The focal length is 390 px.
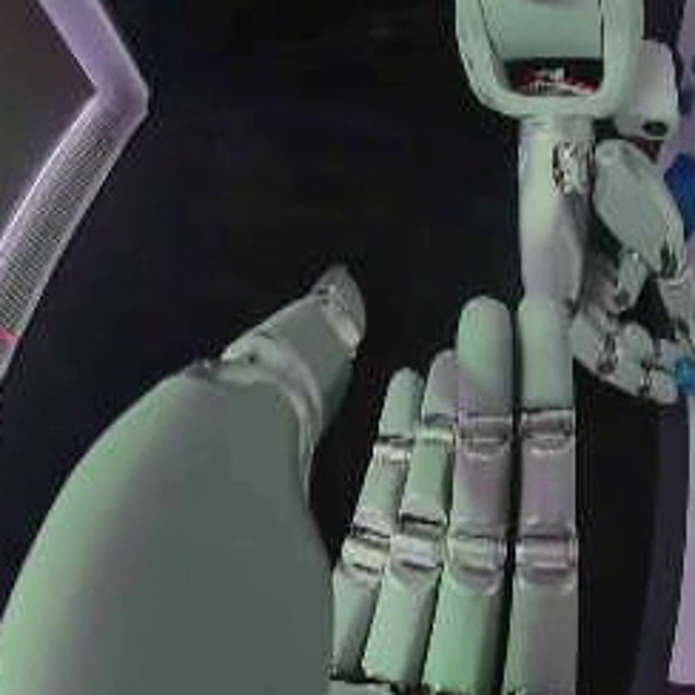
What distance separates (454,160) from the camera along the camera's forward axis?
932 mm

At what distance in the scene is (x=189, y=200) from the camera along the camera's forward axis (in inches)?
43.42

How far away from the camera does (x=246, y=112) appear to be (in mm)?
1235

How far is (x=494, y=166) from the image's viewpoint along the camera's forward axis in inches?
35.53

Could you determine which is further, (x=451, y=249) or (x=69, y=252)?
(x=69, y=252)

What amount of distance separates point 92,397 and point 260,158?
0.724 m

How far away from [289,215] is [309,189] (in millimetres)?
82

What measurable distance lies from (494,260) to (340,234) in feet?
1.122

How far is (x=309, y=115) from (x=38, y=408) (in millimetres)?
1094

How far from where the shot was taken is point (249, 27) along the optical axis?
1.327m

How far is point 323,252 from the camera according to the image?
2.913ft

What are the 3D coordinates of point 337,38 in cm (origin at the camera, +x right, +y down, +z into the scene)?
(-0.3, -93.7, 132.7)

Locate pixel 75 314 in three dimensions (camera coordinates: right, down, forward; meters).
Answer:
(-0.852, -0.123, 1.040)

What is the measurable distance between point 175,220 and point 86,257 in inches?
15.36

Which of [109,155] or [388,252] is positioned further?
[109,155]

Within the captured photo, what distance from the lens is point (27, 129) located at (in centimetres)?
116.4

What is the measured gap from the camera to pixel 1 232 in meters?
1.102

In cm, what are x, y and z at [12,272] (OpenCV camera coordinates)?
(-123.7, -30.7, 111.7)

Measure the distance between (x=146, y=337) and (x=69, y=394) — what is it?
0.288m

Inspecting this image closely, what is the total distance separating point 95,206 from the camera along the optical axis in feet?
4.211

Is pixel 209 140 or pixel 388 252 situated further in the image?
pixel 209 140
